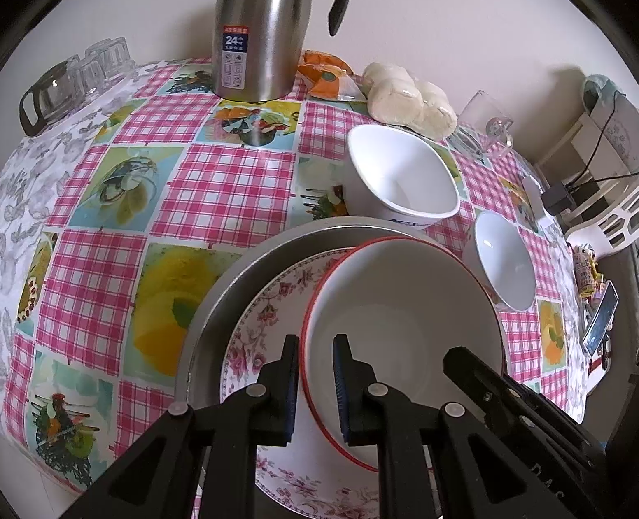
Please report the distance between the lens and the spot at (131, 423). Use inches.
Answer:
~4.8 inches
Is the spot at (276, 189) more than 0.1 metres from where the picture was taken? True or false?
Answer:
true
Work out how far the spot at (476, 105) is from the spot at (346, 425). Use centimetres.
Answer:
~47.0 centimetres
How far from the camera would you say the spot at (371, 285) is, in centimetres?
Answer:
~13.9 centimetres
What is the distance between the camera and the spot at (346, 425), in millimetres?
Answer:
~66 millimetres
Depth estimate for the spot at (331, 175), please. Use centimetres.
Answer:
~26.5 centimetres
